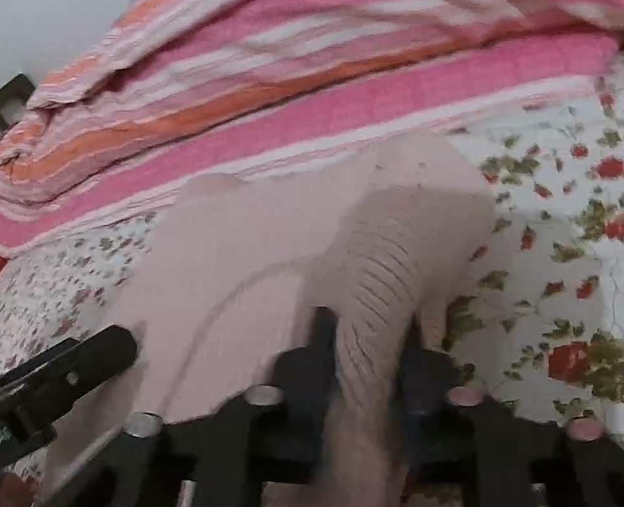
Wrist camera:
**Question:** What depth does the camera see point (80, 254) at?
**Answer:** About 0.438 metres from the camera.

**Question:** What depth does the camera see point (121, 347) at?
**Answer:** About 0.160 metres from the camera.

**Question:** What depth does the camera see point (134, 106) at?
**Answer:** About 0.425 metres from the camera.

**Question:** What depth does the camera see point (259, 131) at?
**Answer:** About 0.375 metres from the camera.

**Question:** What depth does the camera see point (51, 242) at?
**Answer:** About 0.534 metres from the camera.

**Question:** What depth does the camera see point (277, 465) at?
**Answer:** About 0.072 metres from the camera.

